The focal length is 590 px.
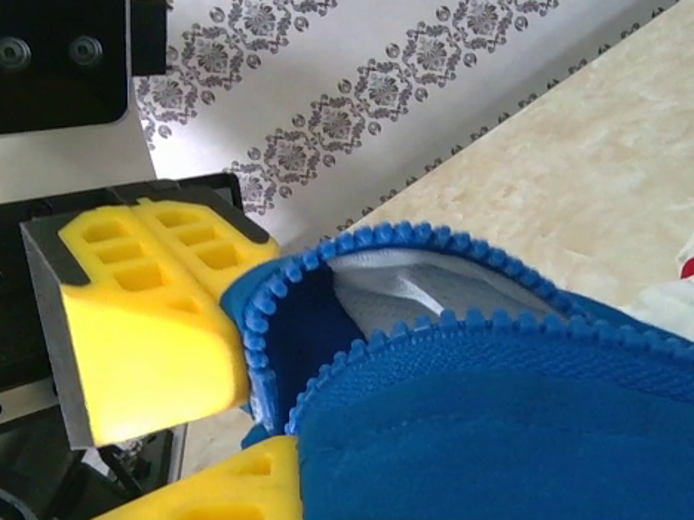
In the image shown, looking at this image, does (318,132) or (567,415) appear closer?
(567,415)

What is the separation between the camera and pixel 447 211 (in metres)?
0.51

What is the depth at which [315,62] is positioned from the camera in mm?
589

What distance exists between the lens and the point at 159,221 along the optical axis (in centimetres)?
14.1

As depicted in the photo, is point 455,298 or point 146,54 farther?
point 146,54

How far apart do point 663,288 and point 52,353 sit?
0.849 feet

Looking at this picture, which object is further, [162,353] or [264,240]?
[264,240]

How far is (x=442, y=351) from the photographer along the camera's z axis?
75 millimetres

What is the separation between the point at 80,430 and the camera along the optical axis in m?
0.13

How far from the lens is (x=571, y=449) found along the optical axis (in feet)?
0.21

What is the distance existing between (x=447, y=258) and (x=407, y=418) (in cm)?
3.7

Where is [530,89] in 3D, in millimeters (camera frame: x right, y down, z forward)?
(193, -181, 632)

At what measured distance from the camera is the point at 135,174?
0.17 metres

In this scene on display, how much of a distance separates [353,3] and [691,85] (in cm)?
30.2

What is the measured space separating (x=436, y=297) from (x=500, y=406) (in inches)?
1.43

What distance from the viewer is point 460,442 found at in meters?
0.07

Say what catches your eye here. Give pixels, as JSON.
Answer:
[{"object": "zipper teeth", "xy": [467, 325]}]

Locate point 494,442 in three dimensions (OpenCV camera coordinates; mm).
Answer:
(16, 20, 65)
